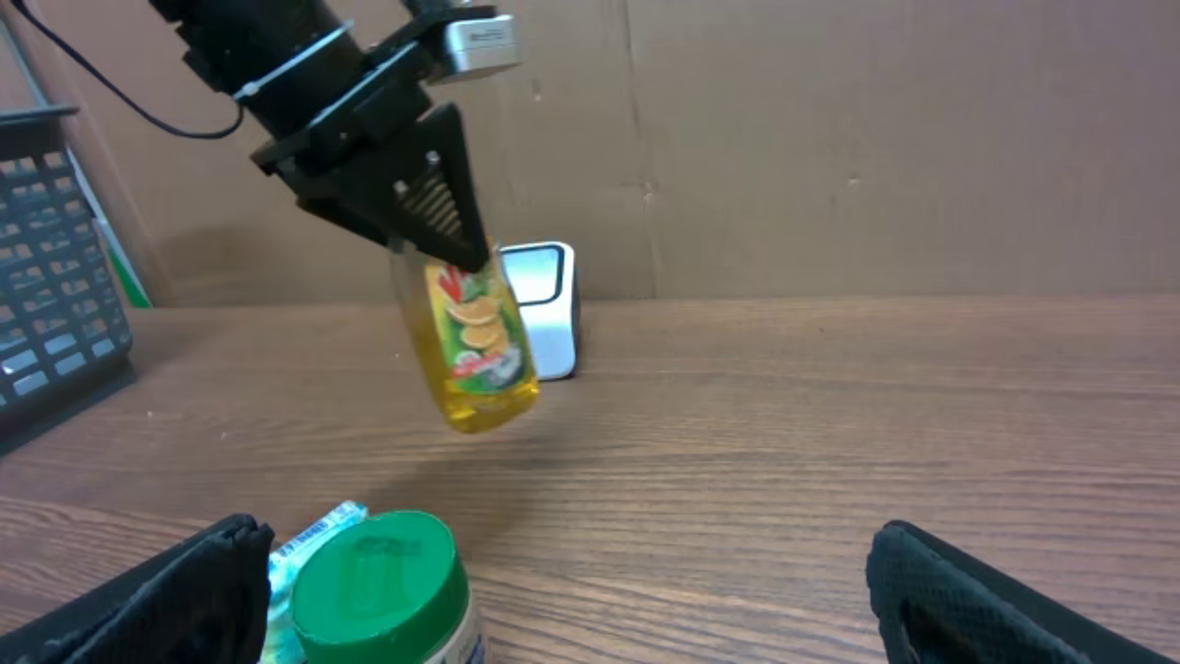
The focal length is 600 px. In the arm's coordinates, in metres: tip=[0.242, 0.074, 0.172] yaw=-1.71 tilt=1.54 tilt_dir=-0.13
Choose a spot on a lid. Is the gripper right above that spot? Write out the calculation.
Lid: pixel (378, 598)
Going straight down, the gripper lands: below the picture
Error right in the picture ≈ -0.094 m
Error up in the picture ≈ 0.086 m
Picture right, in the arm's axes = (cos(yaw), sin(yaw)) = (cos(-1.71), sin(-1.71)) = (-0.139, -0.990)
Picture up, in the arm's axes = (-sin(yaw), cos(yaw)) = (0.990, -0.139)
Move = error right * picture right + error up * picture up = -0.094 * (-0.139, -0.990) + 0.086 * (0.990, -0.139) = (0.098, 0.081) m
Target = tip + move = (0.242, 0.074) + (0.098, 0.081) = (0.340, 0.155) m
Length of the move = sqrt(0.098^2 + 0.081^2) = 0.127 m
Lined up (within 0.02 m)? 0.127 >= 0.02, so no
